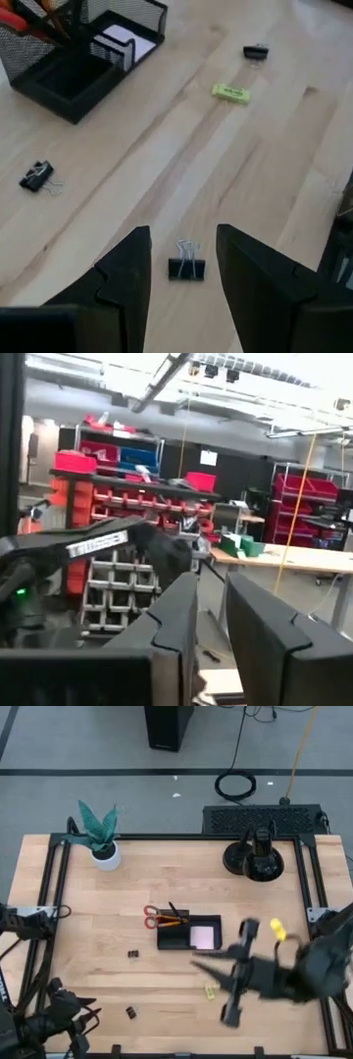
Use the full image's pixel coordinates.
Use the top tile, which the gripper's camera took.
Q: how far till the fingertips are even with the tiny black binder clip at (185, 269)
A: 15.3 cm
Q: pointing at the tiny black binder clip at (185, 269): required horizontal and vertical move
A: 2.1 cm right, 12.3 cm down
